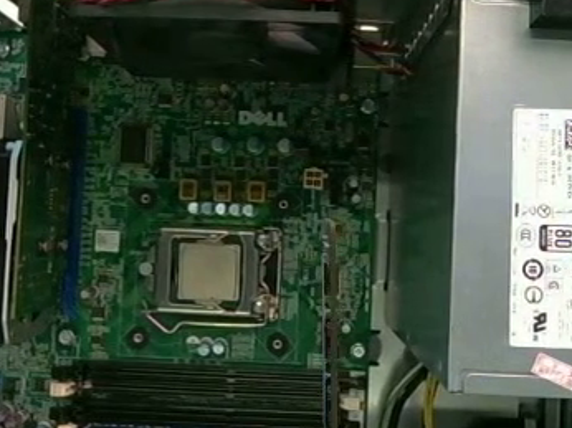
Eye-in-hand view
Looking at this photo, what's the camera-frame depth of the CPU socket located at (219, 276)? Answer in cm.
34.8 cm
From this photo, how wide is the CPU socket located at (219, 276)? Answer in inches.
2.5 in
